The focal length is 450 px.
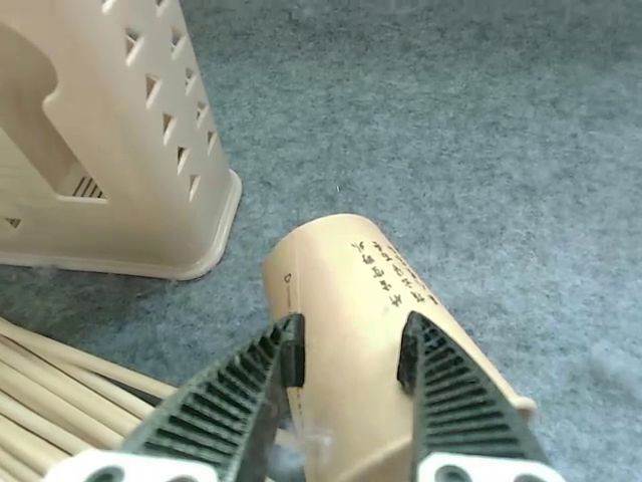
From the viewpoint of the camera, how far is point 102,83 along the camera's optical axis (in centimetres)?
13.3

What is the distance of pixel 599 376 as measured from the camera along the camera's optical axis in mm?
184

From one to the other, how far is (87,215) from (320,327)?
11.5 cm

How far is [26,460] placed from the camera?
167mm

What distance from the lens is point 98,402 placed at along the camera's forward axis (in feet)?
0.596

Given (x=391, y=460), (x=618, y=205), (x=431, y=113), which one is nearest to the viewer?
(x=391, y=460)

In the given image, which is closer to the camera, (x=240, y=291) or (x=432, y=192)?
(x=240, y=291)

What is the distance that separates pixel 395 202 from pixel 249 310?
0.095 meters

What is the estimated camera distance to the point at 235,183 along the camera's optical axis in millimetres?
247

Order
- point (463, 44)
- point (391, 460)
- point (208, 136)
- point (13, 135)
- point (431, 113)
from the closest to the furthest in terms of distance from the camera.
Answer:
point (391, 460)
point (13, 135)
point (208, 136)
point (431, 113)
point (463, 44)

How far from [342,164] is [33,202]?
150 mm

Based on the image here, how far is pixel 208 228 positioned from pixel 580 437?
0.178m

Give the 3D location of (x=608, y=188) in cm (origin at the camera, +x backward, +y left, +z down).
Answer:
(-24.0, -14.5, -2.8)

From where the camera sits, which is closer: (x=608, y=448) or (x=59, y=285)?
(x=608, y=448)

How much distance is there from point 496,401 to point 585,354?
0.408 feet

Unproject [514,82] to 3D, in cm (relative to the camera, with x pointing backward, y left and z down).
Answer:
(-29.3, -11.7, -10.2)

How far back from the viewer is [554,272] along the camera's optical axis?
21.2 centimetres

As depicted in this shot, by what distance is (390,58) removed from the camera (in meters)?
0.314

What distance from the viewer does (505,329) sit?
0.645ft

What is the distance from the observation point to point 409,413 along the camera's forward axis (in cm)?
10.7

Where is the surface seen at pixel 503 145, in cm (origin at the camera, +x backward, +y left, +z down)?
(-26.1, -9.8, -5.6)

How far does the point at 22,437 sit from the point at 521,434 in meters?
0.181

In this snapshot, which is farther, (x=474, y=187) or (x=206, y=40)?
(x=206, y=40)
